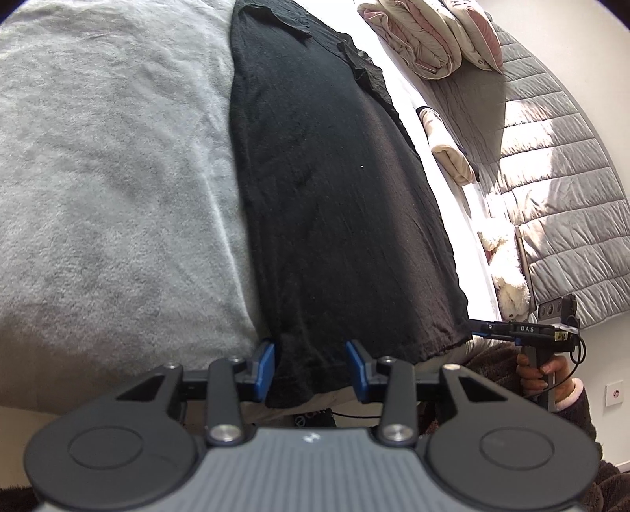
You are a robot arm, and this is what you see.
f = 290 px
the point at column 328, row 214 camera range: 21.7 cm
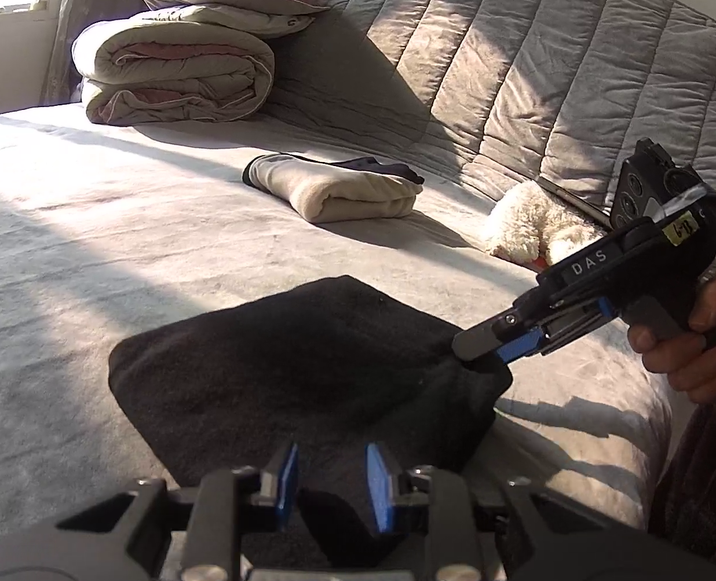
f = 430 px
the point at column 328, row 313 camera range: 26.4 cm
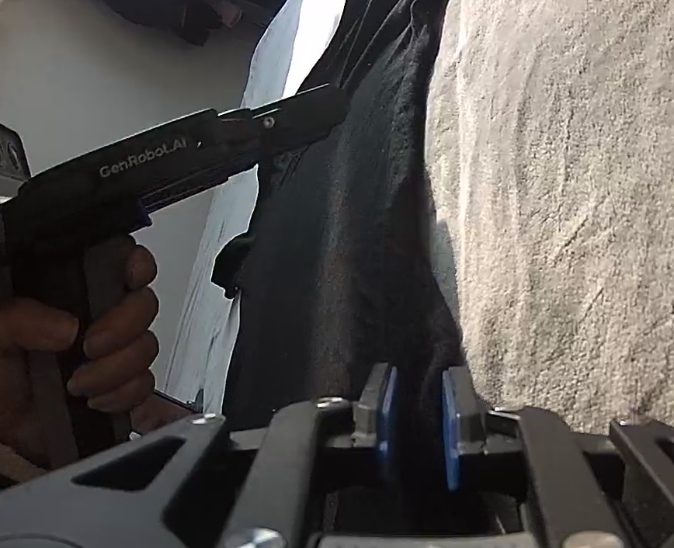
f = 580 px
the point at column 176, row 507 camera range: 6.8 cm
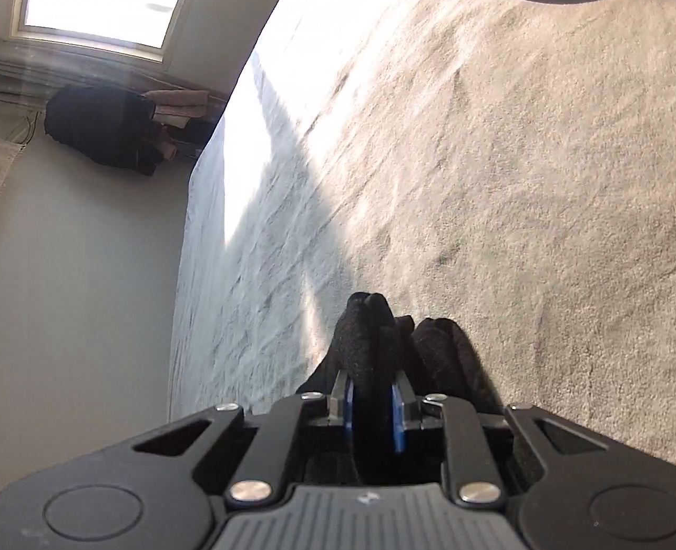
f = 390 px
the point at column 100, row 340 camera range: 181.5 cm
